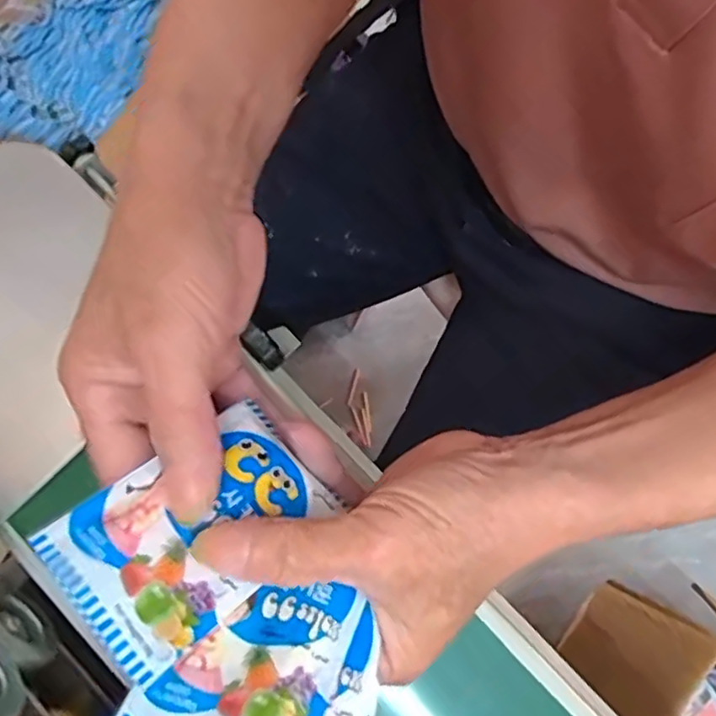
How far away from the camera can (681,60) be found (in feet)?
0.717

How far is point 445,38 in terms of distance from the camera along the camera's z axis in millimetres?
331

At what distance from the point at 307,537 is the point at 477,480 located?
2.56 inches

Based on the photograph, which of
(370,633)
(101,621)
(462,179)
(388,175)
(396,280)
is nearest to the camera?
(101,621)

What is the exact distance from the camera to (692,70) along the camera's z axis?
0.217 meters

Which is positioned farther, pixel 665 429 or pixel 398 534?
pixel 665 429

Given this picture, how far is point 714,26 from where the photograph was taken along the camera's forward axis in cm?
20.0

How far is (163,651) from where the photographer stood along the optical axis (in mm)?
214

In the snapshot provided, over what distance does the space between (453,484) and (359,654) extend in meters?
0.068

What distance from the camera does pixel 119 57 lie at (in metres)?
0.762

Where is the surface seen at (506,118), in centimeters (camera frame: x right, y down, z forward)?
(7.6, -12.2, 32.8)

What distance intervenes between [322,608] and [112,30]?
758 mm

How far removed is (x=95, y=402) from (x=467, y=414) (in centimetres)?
31.9

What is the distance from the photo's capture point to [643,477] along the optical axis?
24.9 cm

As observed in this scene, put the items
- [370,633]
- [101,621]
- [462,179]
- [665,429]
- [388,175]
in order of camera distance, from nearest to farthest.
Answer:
[101,621] → [370,633] → [665,429] → [462,179] → [388,175]

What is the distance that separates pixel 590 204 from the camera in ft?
1.081

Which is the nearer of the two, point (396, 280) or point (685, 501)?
point (685, 501)

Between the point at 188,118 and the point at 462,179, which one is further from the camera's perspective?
the point at 462,179

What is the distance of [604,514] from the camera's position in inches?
9.64

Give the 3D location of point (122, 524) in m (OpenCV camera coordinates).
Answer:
(-0.084, 0.059, 0.230)

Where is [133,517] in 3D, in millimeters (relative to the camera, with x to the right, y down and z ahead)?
(-81, 57, 232)

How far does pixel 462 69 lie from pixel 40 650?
0.349 meters

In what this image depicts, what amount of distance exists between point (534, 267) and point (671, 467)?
0.679ft
